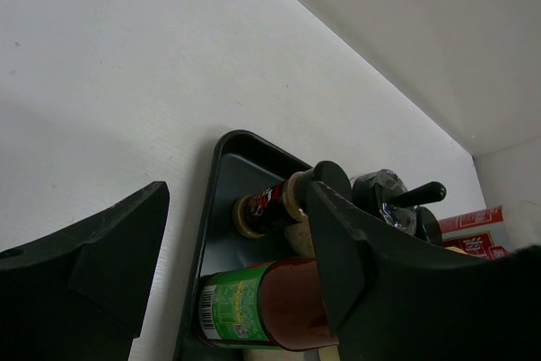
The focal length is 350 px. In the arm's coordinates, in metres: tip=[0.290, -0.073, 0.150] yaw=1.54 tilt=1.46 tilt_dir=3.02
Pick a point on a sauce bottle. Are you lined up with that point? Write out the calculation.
Sauce bottle: pixel (266, 306)
Going straight down, the gripper lands at: (112, 255)
Offset right in the image ≈ 0.063 m
Offset up in the image ≈ -0.036 m
Image right, in the arm's axes = (cos(yaw), sin(yaw)) = (cos(1.54), sin(1.54)) = (0.031, 1.000)
Image up, in the arm's axes = (-sin(yaw), cos(yaw)) = (-1.000, 0.031)
Move = offset right × image right + offset up × image up = 0.063 × (0.031, 1.000) + (-0.036) × (-1.000, 0.031) = (0.038, 0.062) m
New position = tip + move = (0.290, -0.073) + (0.038, 0.062) = (0.328, -0.011) m
Distance to move = √(0.038² + 0.062²) = 0.073 m
Lined up (within 0.02 m)? 0.073 ≥ 0.02, so no
